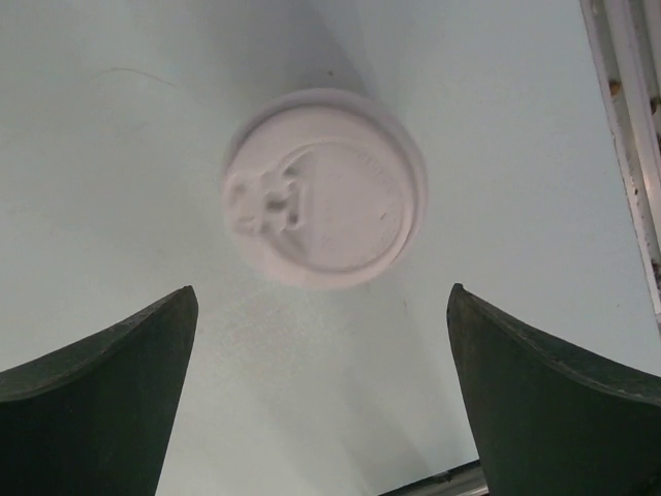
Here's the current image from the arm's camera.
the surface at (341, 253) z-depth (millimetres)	198
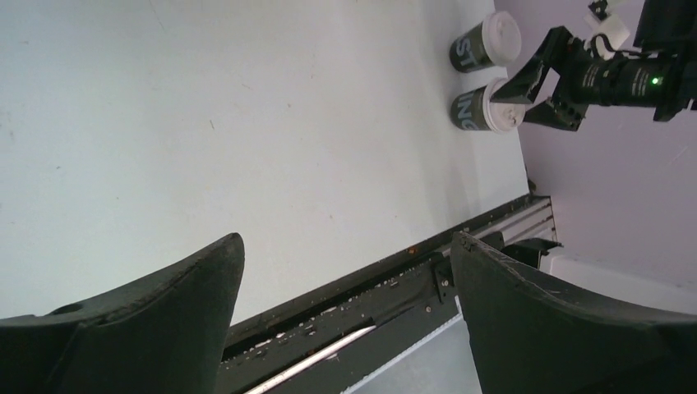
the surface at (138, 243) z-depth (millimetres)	370
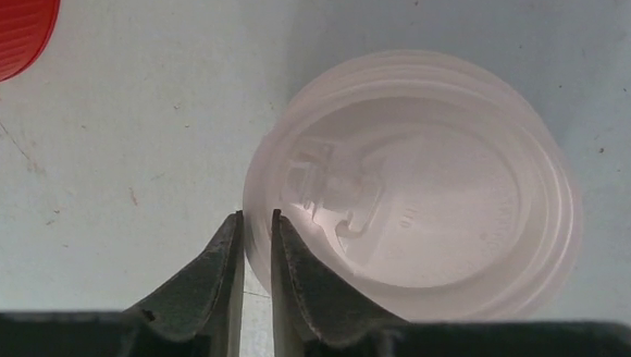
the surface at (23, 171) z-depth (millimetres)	205
